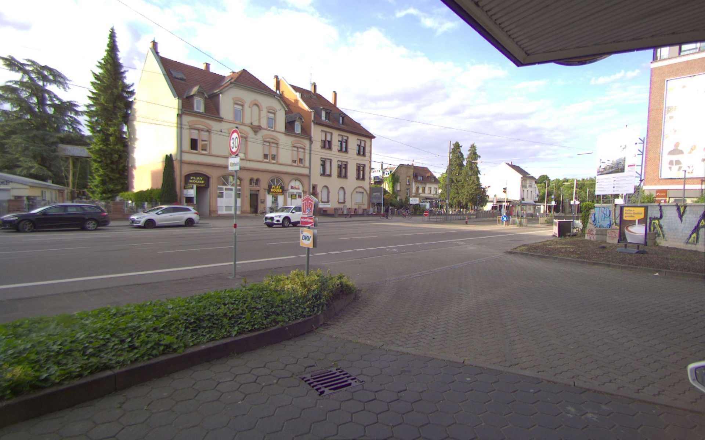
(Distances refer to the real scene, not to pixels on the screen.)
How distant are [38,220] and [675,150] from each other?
154 ft

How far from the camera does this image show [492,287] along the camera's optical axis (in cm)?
766

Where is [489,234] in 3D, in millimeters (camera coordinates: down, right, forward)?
(722, 8544, 22954)

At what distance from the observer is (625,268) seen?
366 inches

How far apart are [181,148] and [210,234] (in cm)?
1900

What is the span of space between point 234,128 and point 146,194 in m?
29.8

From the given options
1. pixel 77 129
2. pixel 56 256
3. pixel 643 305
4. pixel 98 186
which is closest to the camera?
pixel 643 305

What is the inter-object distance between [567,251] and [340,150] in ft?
129

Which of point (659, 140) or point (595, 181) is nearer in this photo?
point (595, 181)

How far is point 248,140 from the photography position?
125ft

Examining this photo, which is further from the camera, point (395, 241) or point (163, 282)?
point (395, 241)

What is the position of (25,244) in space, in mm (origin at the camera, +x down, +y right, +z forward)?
(725, -11245, 12343)

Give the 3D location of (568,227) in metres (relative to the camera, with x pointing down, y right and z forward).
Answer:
(0.32, 13.57, 23.02)

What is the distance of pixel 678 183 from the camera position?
31.3 meters

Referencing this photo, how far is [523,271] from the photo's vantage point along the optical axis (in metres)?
9.23

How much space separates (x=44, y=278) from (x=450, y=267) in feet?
32.1

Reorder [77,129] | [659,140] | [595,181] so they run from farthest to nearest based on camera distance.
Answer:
[77,129]
[659,140]
[595,181]

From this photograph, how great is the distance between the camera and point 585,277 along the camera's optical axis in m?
8.46

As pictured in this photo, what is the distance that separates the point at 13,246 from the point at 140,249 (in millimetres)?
4064

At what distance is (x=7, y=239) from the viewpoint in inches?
544

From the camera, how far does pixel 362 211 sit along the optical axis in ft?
159

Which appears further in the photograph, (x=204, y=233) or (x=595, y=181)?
(x=595, y=181)

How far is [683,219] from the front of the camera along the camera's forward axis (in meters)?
14.7
